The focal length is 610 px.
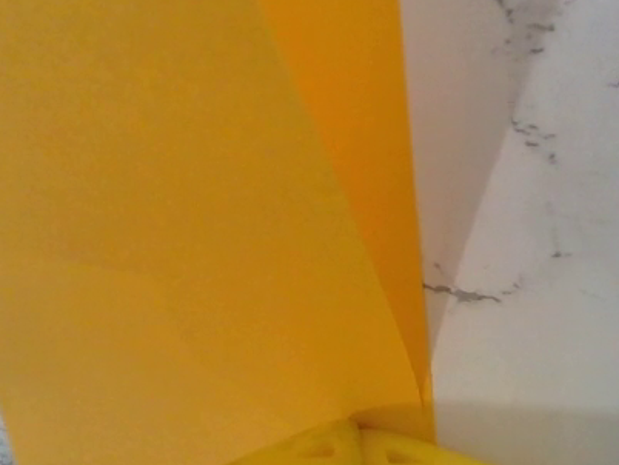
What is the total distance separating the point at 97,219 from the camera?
9.1 cm

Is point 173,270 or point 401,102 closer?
point 401,102

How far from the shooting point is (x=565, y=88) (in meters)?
0.055

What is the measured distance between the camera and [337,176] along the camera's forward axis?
7.2 cm

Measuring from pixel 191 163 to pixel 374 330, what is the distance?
1.24 inches

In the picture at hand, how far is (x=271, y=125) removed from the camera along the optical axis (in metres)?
0.072

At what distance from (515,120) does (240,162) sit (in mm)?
34

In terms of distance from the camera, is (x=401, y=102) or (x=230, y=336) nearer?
(x=401, y=102)

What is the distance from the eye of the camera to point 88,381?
105 millimetres

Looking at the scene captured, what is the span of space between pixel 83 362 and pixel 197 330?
27mm

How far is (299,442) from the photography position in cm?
8.2

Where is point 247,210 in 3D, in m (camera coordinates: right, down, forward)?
(-0.008, -0.003, 0.078)

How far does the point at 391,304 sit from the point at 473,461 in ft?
0.073

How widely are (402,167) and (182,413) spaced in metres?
0.054

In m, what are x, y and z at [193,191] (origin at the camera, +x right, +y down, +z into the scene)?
(-0.015, -0.005, 0.081)

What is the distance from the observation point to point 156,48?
0.242 feet

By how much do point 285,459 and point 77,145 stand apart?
0.168 feet

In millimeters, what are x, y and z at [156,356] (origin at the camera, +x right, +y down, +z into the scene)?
(-23, 19, 95)

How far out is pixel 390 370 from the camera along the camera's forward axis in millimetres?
76

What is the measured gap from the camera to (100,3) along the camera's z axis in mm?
74
